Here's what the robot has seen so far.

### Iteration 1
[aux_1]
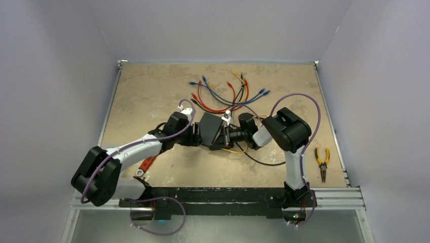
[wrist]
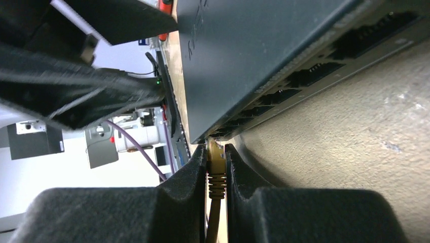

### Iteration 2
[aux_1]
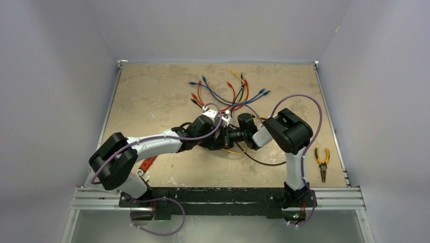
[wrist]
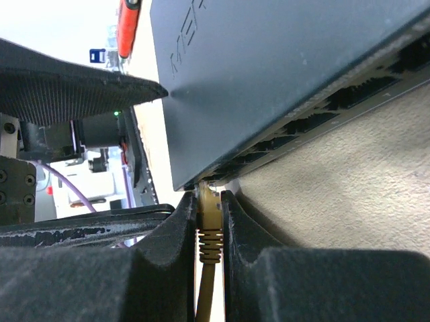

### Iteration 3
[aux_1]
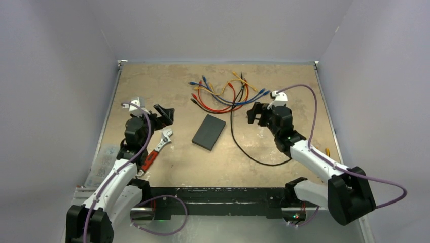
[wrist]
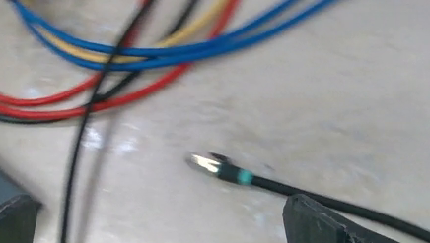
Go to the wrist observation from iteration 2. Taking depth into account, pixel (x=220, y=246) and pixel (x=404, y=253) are 9 cm apart.
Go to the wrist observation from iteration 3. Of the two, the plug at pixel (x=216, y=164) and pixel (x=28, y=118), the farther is pixel (x=28, y=118).
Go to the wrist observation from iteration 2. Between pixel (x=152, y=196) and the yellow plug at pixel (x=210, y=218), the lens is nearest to the yellow plug at pixel (x=210, y=218).
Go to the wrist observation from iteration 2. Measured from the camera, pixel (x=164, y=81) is 14 cm away.
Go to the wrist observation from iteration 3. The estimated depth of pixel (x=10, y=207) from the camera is 12 cm.
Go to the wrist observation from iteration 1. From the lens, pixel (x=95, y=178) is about 230 cm away.
